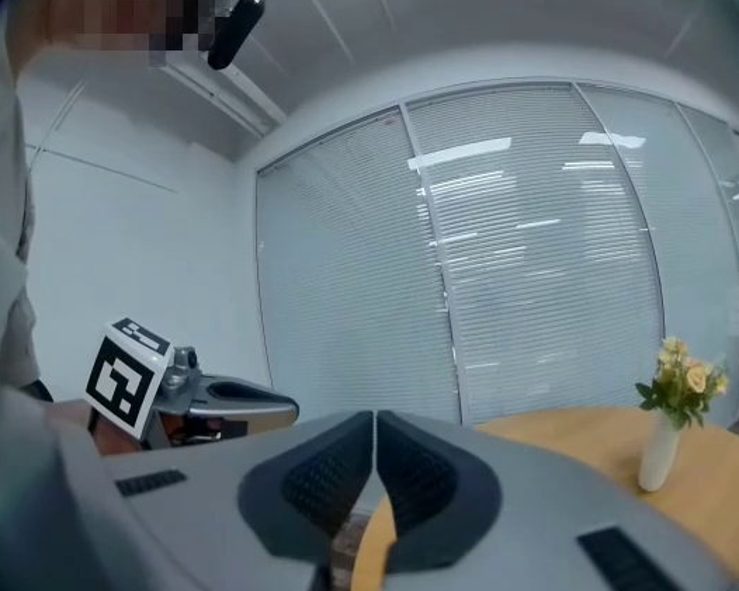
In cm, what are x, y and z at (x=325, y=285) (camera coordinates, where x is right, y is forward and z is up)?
(-23.0, 108.8, 5.2)

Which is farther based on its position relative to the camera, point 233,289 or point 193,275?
point 233,289

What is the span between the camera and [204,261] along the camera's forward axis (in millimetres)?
1127

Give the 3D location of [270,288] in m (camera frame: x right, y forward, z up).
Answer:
(-0.598, 1.215, 0.046)

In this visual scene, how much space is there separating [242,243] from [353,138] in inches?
38.74

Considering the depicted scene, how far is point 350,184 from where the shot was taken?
1082 millimetres

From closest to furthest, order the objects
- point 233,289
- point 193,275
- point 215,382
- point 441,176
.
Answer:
point 215,382, point 441,176, point 193,275, point 233,289

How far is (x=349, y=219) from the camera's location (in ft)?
3.50

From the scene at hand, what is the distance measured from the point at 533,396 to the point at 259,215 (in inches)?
72.22

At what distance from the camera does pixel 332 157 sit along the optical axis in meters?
1.14

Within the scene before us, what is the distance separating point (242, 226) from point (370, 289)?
105.6 cm

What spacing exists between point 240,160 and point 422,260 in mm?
1692

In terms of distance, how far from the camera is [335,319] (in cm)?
105.8

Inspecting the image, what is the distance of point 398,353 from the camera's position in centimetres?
94.6

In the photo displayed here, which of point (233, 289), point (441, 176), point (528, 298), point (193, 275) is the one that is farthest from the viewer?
point (233, 289)

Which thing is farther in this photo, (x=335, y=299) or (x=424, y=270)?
(x=335, y=299)

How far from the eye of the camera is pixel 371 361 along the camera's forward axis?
0.98 metres

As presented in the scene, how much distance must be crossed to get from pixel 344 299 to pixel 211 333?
2.724 ft

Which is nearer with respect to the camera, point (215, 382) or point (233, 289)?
point (215, 382)

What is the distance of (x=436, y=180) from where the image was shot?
36.24 inches

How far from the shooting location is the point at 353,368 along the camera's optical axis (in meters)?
1.01

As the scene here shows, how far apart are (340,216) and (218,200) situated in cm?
100.3

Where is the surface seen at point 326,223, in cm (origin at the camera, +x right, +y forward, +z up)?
(-23.1, 111.1, 38.9)
